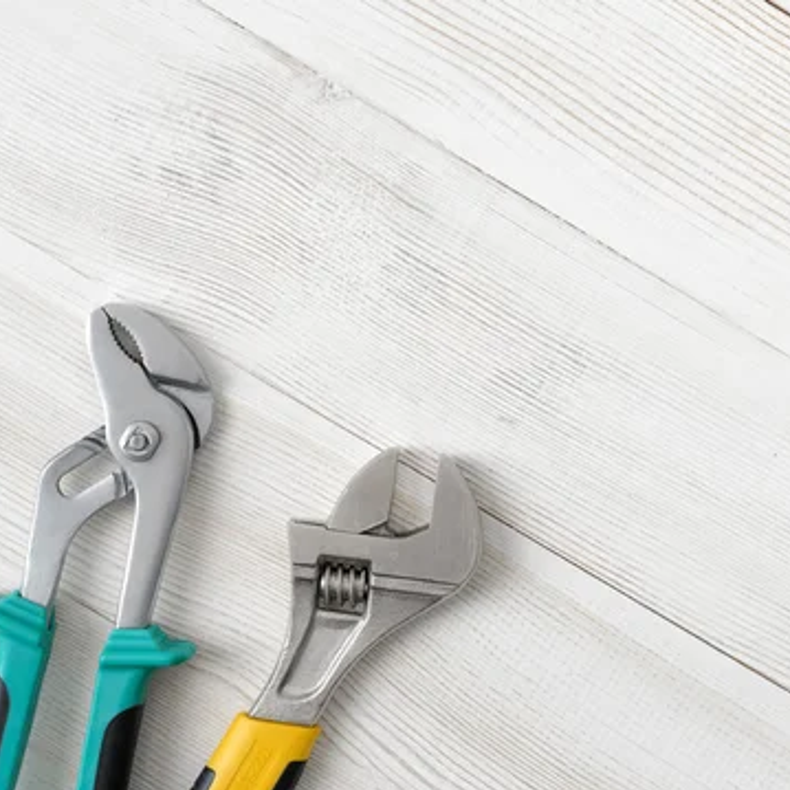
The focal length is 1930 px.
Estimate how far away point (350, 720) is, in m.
0.656
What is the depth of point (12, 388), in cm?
64.8
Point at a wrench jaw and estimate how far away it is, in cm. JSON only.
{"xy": [366, 582], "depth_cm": 63.6}
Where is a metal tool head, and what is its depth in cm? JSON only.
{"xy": [148, 434], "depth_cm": 62.9}
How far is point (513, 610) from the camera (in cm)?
65.6
